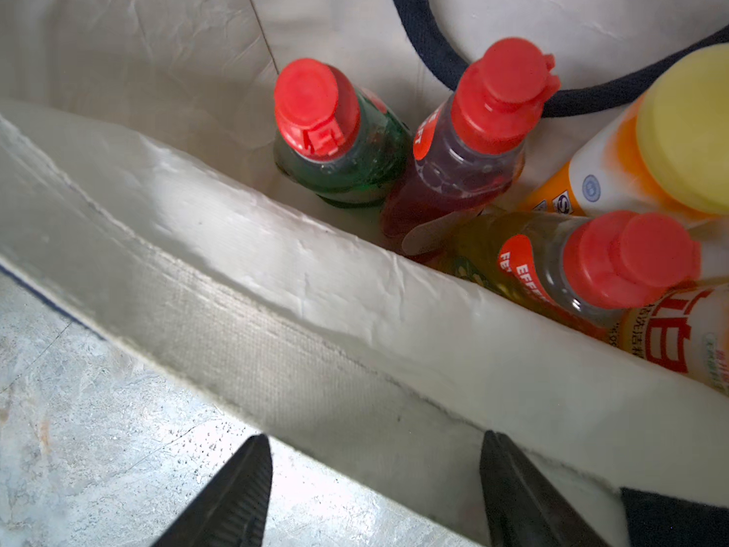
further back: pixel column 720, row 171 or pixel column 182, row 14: pixel column 182, row 14
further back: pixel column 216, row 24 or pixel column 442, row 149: pixel column 216, row 24
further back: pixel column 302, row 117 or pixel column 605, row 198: pixel column 605, row 198
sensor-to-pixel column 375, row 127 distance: 152mm
